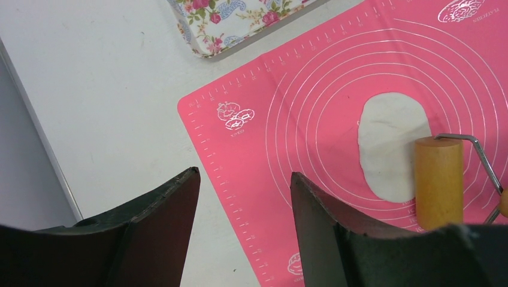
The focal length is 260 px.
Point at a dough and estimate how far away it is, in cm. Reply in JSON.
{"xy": [394, 122], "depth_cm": 29.1}
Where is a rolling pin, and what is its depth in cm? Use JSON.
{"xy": [438, 149], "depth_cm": 23.9}
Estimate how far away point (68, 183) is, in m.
0.36
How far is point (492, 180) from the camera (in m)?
0.28
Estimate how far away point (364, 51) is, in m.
0.29
